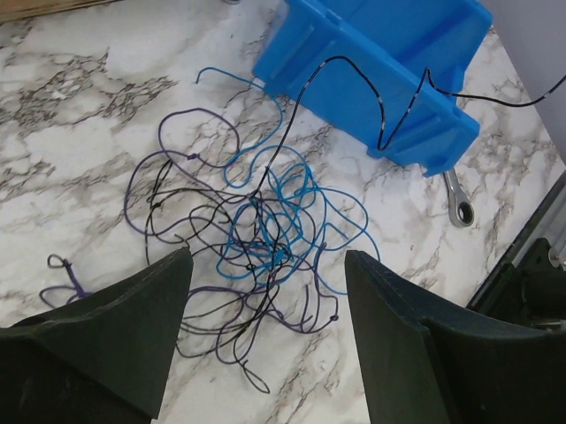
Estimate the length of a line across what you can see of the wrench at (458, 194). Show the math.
Physical size ≈ 6.8 cm
Opposite edges: (456, 175), (463, 227)
Size in the image = √((463 − 456)² + (227 − 175)²) = 52 px
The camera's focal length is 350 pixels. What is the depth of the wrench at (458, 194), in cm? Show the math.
Depth = focal length × physical size / size in the image = 350 × 6.8 / 52 = 45.8 cm
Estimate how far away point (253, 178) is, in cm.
32.1
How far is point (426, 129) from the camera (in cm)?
32.0
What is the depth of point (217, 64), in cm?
32.5
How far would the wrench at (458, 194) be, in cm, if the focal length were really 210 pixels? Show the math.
Depth = focal length × physical size / size in the image = 210 × 6.8 / 52 = 27.5 cm
